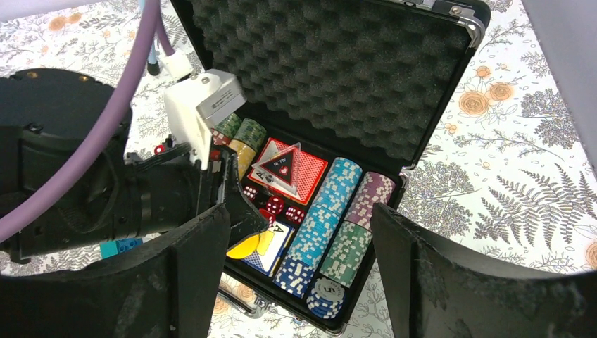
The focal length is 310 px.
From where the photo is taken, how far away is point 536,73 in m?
0.429

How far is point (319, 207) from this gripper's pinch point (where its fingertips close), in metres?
0.221

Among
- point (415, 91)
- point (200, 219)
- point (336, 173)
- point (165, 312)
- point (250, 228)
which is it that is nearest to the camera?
point (165, 312)

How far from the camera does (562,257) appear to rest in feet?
1.147

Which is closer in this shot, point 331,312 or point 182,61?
point 182,61

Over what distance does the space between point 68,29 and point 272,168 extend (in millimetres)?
574

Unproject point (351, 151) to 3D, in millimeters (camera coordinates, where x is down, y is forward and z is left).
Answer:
(-27, 393, -65)

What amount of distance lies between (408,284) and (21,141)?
177mm

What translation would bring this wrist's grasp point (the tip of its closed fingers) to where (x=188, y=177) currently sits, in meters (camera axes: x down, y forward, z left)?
(-0.015, 0.097, 0.091)

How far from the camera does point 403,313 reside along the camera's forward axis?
103 millimetres

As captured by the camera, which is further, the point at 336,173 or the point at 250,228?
the point at 336,173

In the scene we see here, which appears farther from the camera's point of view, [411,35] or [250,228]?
[250,228]

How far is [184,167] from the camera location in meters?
0.248

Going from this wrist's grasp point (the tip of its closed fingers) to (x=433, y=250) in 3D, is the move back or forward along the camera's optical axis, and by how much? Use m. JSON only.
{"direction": "back", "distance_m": 0.063}

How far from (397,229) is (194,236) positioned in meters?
0.071

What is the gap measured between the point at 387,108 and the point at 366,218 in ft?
0.415

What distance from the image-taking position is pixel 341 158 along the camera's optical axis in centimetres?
38.8

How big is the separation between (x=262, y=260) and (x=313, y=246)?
0.231 ft

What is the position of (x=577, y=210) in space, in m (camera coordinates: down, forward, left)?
(0.046, 0.364, -0.334)

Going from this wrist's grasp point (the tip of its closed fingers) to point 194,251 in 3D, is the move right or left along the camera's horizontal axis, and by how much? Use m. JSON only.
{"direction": "left", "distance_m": 0.035}

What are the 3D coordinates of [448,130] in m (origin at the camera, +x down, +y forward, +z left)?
(-0.058, 0.422, -0.205)

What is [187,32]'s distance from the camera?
1.158 feet

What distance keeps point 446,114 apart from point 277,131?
24.1cm

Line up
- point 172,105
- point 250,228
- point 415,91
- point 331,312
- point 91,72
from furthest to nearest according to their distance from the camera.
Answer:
point 91,72 → point 331,312 → point 250,228 → point 415,91 → point 172,105

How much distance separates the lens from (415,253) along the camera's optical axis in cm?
9.2

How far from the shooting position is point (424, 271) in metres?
0.085

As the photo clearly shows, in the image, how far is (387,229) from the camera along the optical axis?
121 millimetres
